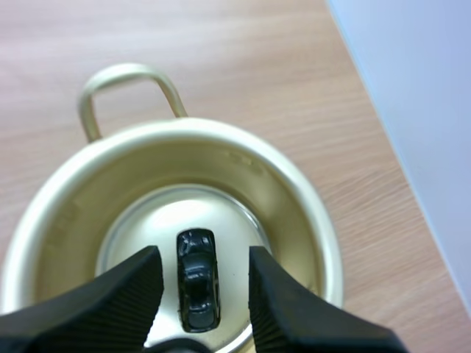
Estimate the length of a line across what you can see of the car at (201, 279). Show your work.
Actual size: about 2.4 cm
Endpoints: (178, 281), (218, 279)
Size in the image = sqrt((218 - 178)^2 + (281 - 279)^2) = 40 px
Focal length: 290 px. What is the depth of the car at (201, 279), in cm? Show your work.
Depth = focal length * actual size / size in the image = 290 * 2.4 / 40 = 17.4 cm
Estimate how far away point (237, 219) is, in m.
0.22
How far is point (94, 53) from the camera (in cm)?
25.0
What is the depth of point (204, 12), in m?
0.28
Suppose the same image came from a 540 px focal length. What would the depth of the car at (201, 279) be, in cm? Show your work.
Depth = focal length * actual size / size in the image = 540 * 2.4 / 40 = 32.4 cm
